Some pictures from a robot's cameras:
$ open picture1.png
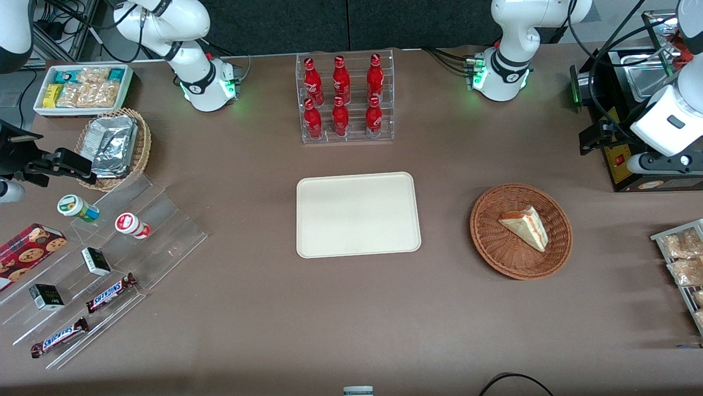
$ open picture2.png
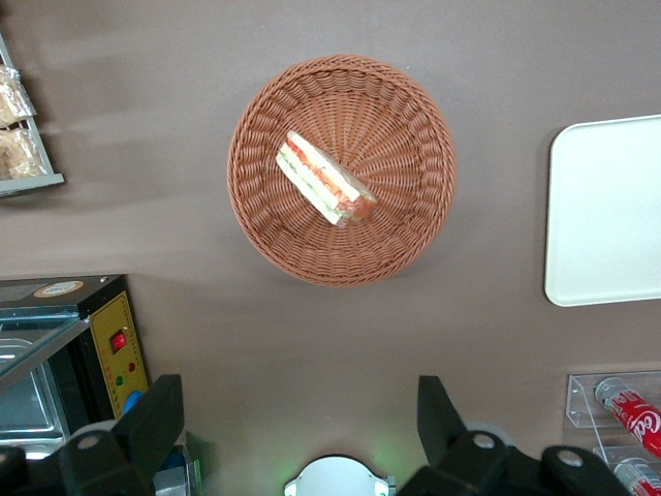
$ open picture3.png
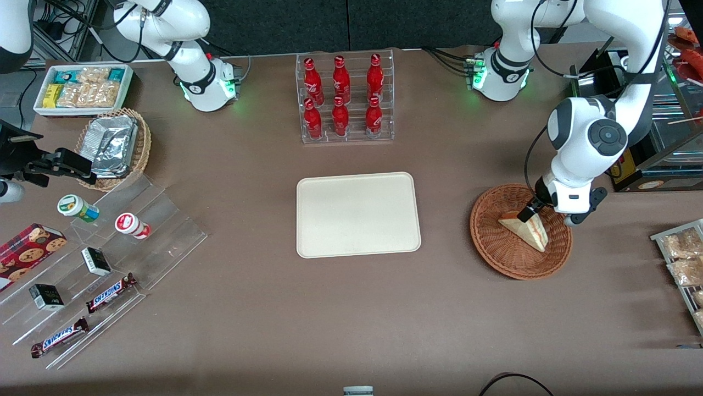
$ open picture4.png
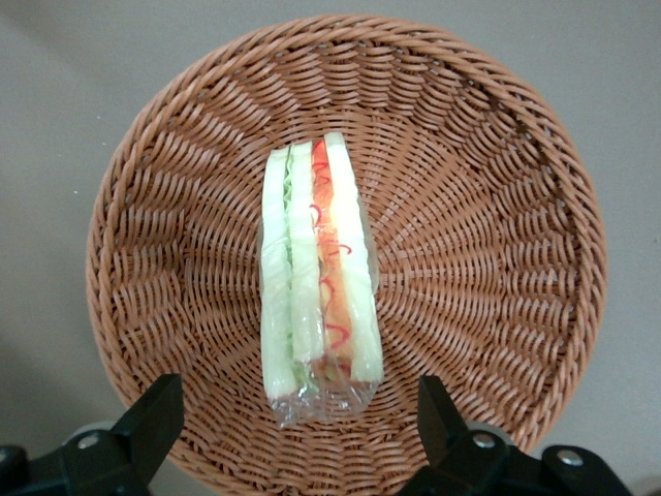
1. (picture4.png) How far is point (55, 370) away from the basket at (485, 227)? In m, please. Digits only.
0.319
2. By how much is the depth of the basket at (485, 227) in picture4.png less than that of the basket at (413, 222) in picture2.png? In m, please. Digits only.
0.293
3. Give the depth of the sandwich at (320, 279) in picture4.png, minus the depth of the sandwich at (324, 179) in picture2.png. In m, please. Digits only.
-0.300
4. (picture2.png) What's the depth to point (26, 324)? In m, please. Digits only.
0.514
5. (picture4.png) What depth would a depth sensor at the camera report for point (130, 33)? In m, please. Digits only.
0.264
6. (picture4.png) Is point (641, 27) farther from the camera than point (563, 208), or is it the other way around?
point (641, 27)
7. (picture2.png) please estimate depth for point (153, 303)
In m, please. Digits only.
0.641
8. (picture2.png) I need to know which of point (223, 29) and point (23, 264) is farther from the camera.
point (23, 264)
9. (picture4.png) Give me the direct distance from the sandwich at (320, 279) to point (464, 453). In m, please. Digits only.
0.091
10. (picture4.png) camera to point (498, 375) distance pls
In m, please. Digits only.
0.260
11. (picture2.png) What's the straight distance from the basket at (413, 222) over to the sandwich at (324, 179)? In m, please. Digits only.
0.154
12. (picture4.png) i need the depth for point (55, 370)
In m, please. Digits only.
0.288
